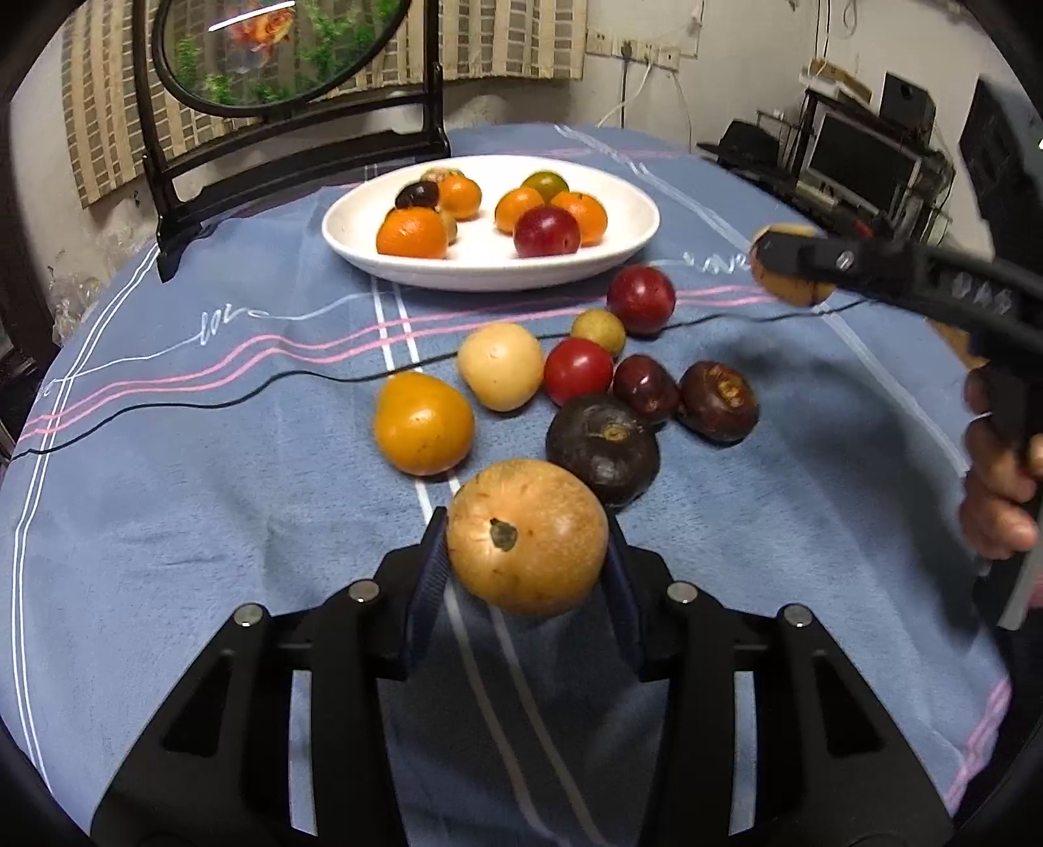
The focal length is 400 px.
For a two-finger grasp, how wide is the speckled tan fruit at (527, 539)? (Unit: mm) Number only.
42

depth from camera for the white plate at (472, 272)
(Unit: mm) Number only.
194

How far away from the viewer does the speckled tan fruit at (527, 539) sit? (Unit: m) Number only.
0.092

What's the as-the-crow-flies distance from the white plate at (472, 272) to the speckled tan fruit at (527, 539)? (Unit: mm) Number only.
146

